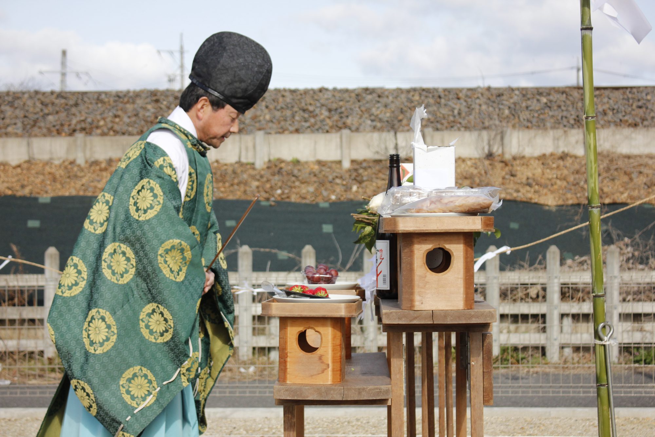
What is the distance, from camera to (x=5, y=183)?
14.4 m

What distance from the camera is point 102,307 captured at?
1.77 m

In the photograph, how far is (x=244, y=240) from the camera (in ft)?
28.9

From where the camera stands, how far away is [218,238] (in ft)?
7.14

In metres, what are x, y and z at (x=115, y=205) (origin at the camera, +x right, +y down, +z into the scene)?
(-0.64, -0.04, 1.80)

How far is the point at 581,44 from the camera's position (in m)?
1.91

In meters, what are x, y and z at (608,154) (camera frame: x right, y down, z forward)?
(6.97, -1.57, 14.88)

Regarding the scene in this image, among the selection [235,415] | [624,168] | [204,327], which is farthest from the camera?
[624,168]

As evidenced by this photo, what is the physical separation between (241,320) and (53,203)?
286 inches

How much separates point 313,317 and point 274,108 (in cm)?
1658

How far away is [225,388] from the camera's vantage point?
17.1 ft

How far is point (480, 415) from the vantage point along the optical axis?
1.81 metres

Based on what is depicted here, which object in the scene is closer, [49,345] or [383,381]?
[383,381]

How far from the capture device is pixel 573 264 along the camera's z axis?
714 cm

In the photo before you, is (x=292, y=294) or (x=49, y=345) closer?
(x=292, y=294)

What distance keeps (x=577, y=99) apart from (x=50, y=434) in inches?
740

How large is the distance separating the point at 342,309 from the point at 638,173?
14.4 metres

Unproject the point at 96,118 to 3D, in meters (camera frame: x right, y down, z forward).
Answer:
(-6.96, -3.02, 18.12)

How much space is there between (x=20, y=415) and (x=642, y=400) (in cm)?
487

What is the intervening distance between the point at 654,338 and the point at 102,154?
44.3 ft

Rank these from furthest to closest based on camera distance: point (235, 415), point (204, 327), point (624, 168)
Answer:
point (624, 168)
point (235, 415)
point (204, 327)

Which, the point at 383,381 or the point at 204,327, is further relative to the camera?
the point at 204,327

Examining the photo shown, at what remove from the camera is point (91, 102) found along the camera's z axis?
18578 millimetres
